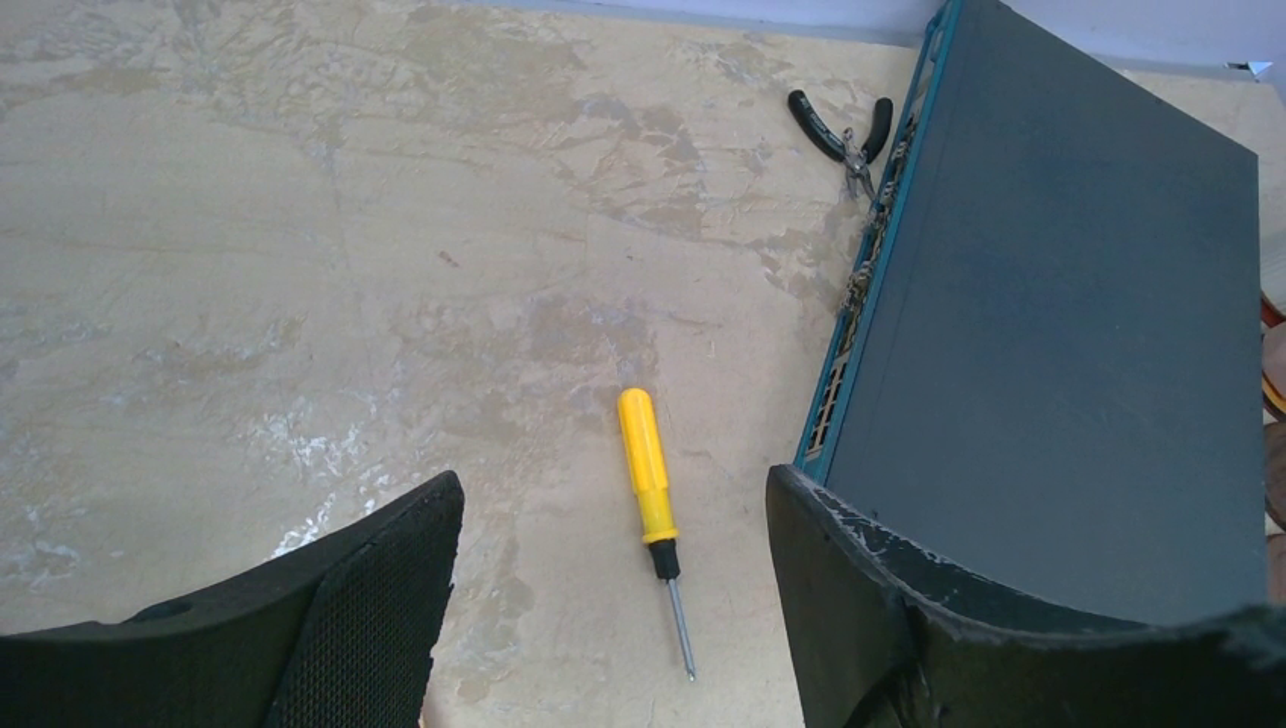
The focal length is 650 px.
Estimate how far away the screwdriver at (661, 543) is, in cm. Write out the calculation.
Real size ≈ 14.7 cm
Endpoints: (631, 388), (687, 674)
Apparent size = sqrt((687 - 631)^2 + (674 - 388)^2) = 291 px
Distance = focal length * real size / apparent size = 650 * 14.7 / 291 = 32.8 cm
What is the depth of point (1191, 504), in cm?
39.1
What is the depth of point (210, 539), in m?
0.29
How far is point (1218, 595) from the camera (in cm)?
37.3
